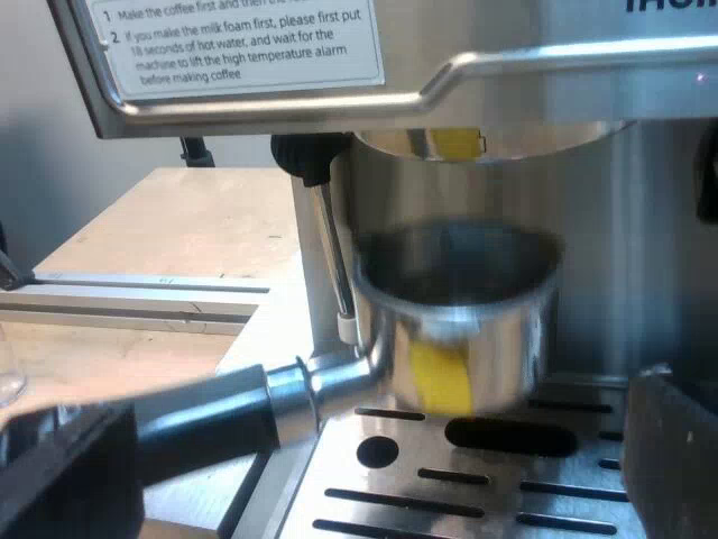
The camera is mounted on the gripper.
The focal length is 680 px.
depth at pixel (24,234) (mm): 1422
pixel (507,498) depth (mm): 274
camera depth of pixel (272,398) (mm): 191
